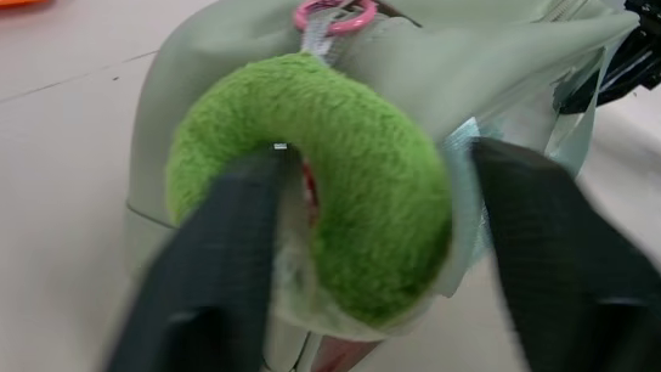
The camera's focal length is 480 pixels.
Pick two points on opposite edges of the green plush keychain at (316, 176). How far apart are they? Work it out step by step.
True size ≈ 6.4 cm
Endpoints: (190, 108), (447, 246)
Size in pixels = √((447 − 190)² + (246 − 108)²) = 292 px
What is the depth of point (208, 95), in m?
0.109
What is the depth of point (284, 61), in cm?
10.4
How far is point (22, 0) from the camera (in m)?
0.330
